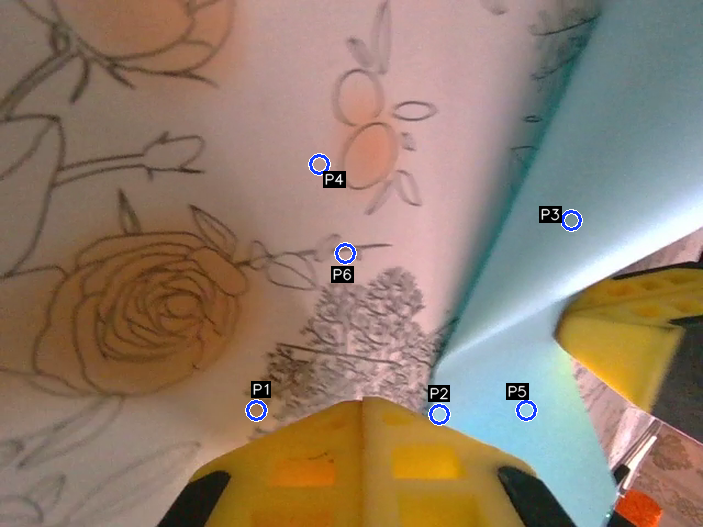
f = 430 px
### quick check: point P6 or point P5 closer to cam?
Point P6 is in front.

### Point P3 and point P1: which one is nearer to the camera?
Point P1.

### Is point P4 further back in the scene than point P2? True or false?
False

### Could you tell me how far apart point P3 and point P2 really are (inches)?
About 2.7 in.

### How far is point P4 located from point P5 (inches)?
About 5.8 in.

